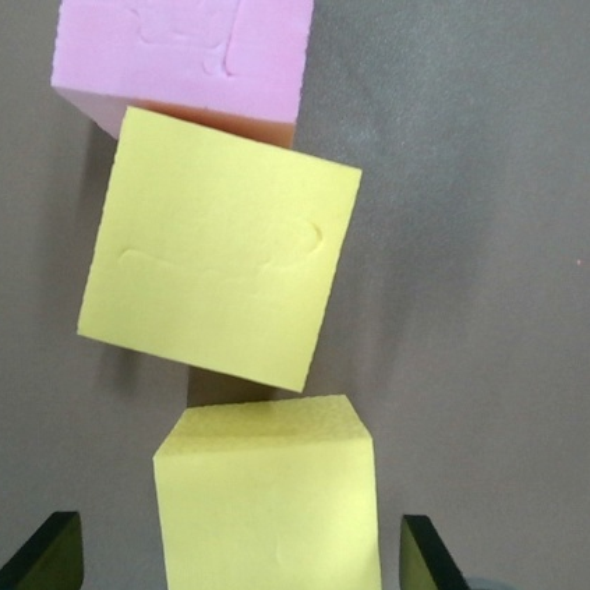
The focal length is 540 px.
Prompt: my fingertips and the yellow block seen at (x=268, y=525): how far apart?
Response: about 2.1 centimetres

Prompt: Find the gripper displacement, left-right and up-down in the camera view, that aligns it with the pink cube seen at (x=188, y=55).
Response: 1.1 centimetres to the left and 13.5 centimetres up

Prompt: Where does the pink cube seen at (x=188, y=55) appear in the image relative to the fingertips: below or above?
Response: above

